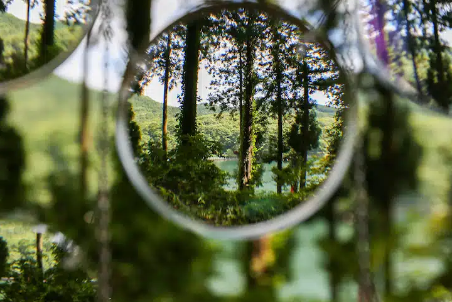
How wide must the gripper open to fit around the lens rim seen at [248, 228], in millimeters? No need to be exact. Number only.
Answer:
119
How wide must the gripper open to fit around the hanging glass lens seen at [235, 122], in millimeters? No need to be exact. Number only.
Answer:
123
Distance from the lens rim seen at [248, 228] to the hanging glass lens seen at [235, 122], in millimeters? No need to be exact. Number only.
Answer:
55
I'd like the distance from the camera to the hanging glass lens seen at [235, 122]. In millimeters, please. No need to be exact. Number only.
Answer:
259
